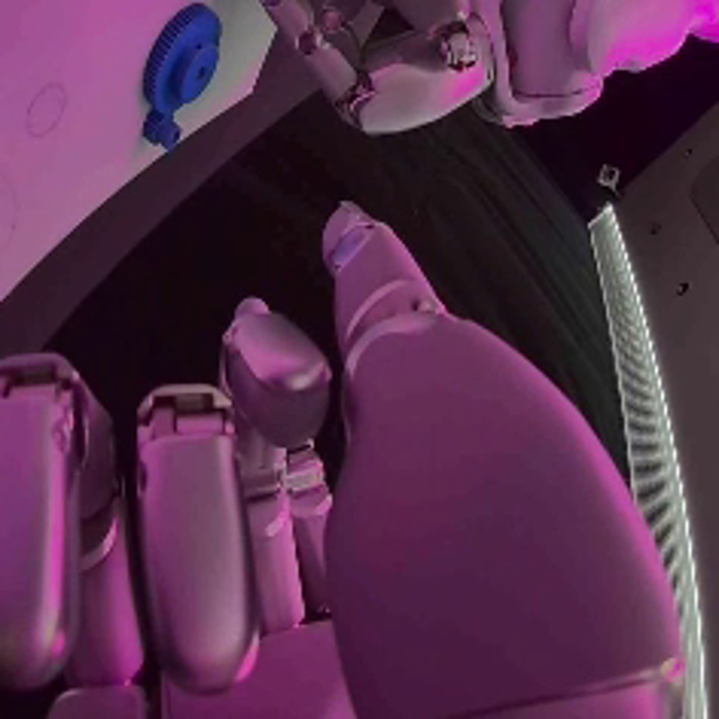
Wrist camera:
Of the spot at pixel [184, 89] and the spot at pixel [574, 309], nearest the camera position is the spot at pixel [184, 89].
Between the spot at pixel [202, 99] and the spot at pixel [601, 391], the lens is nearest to the spot at pixel [202, 99].
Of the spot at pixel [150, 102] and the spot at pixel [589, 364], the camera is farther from the spot at pixel [589, 364].
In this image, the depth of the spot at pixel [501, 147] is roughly 1.95 m.
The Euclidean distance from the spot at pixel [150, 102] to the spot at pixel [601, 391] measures 1.97 m.
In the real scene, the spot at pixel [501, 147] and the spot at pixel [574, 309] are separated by 0.76 m, point to point.
